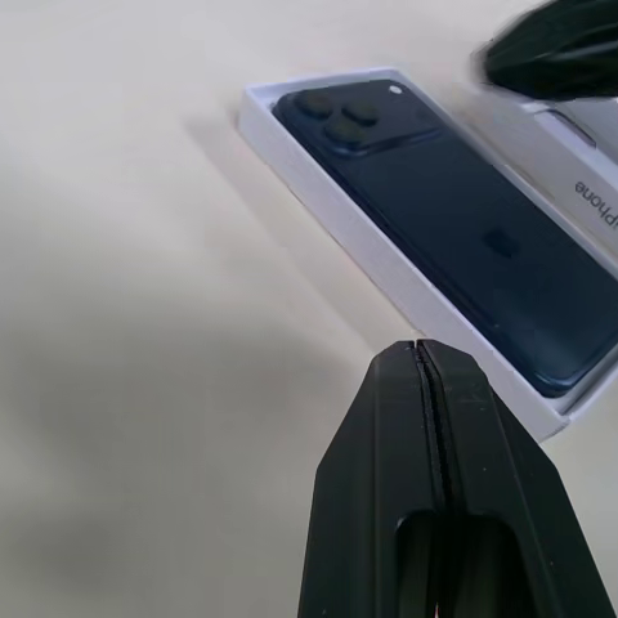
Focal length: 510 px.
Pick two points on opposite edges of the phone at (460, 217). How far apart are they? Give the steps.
True span ~ 15.1 cm
Edges: (330, 87), (600, 358)
Span in the image = sqrt((600 - 330)**2 + (358 - 87)**2) = 383 px
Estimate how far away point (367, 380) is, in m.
0.080
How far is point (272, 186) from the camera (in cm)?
19.8
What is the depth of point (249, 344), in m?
0.153
